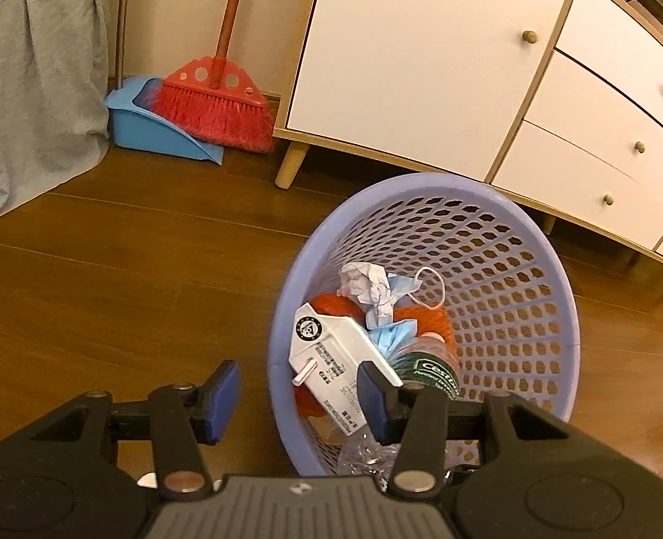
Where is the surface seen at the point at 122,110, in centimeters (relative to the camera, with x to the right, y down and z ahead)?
(-38.8, -30.3, 62.3)

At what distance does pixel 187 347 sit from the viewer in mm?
428

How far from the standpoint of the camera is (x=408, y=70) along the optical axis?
54.3cm

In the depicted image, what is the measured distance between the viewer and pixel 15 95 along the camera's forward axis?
419 millimetres

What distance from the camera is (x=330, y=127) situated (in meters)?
0.614

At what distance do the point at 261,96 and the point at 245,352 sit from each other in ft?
1.740

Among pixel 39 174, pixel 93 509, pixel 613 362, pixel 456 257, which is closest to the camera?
pixel 93 509

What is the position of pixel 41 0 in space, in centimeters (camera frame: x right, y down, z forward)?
(-41.7, -40.5, 35.6)

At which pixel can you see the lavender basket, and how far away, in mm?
(511, 233), 277 mm

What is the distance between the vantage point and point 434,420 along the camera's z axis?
8.0cm

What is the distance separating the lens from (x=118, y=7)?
0.548 metres

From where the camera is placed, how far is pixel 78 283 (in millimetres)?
440

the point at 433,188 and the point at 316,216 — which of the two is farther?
the point at 316,216

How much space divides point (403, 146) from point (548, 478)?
635mm

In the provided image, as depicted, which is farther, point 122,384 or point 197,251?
point 197,251

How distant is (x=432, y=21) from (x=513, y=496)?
0.602 meters

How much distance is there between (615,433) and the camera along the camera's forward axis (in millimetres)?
497

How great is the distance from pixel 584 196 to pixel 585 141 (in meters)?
0.136

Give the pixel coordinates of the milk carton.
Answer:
(337,354)
